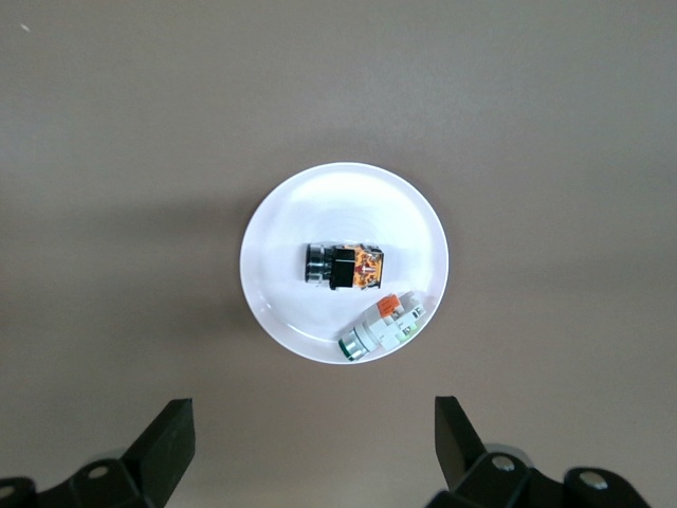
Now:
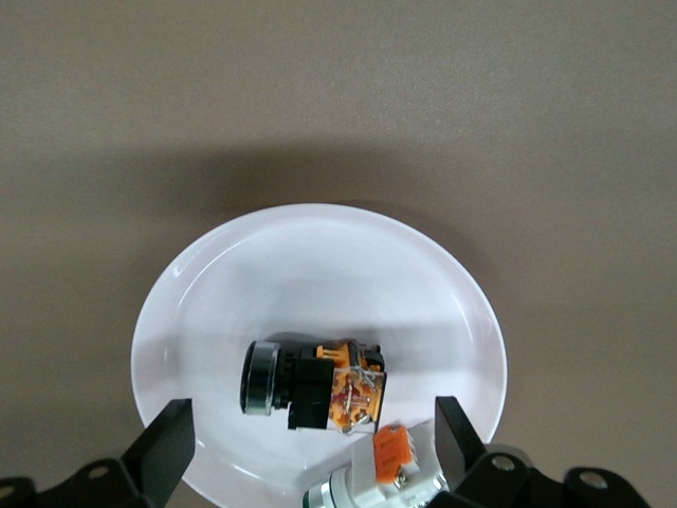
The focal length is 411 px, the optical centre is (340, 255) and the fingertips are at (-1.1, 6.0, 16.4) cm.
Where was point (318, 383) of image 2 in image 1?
[347, 262]
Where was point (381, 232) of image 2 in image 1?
[380, 179]
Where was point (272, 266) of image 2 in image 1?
[316, 201]
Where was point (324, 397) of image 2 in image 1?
[350, 268]
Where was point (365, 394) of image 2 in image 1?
[372, 266]
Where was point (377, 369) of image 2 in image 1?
[378, 253]
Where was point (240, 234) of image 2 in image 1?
[297, 184]
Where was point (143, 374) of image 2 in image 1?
[246, 268]
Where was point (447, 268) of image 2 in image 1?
[418, 202]
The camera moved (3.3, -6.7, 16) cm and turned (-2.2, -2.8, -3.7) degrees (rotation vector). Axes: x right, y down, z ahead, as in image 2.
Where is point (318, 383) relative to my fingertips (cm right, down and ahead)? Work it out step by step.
Same point in image 1: (347, 262)
Lens distortion: small
With the camera's turn undone = (347, 262) rotated by (2.2, 2.8, 3.7) degrees = (367, 247)
Parallax in y = 247 - 383 = -136 px
Pixels from centre = 247 - 255 = -8 px
Depth = (focal length × move down - pixels from centre × move ahead) / parallax = (411 × (-6.7) - (-8) × 16) / (-136) = (-2753.7 - (-128)) / (-136) = -2625.7 / (-136) = 19.3 cm
Right of the camera = (x - centre x) × depth / focal length = (318 - 340) × 19.3 / 411 = -1.0 cm
Down from the camera = (y - centre y) × depth / focal length = (383 - 255) × 19.3 / 411 = 6.0 cm
Offset = (right, down, depth) - fingertips = (-1.0, 6.0, 19.3) - (-1.1, 6.0, 16.4) = (0.1, 0.0, 2.9) cm
Between the fingers? no
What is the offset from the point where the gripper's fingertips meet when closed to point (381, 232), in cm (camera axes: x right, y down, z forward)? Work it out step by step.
Same point in image 1: (380, 179)
Lens distortion: small
With the camera's turn undone = (380, 179) rotated by (2.2, 2.8, 3.7) degrees = (406, 165)
Parallax in y = 165 - 232 = -67 px
Pixels from centre = 165 - 255 = -90 px
Depth = (focal length × move down - pixels from centre × move ahead) / parallax = (411 × (-6.7) - (-90) × 16) / (-67) = (-2753.7 - (-1440)) / (-67) = -1313.7 / (-67) = 19.6 cm
Right of the camera = (x - centre x) × depth / focal length = (381 - 340) × 19.6 / 411 = 2.0 cm
Down from the camera = (y - centre y) × depth / focal length = (232 - 255) × 19.6 / 411 = -1.1 cm
Offset = (right, down, depth) - fingertips = (2.0, -1.1, 19.6) - (-1.1, 6.0, 16.4) = (3.1, -7.1, 3.2) cm
Between the fingers? no
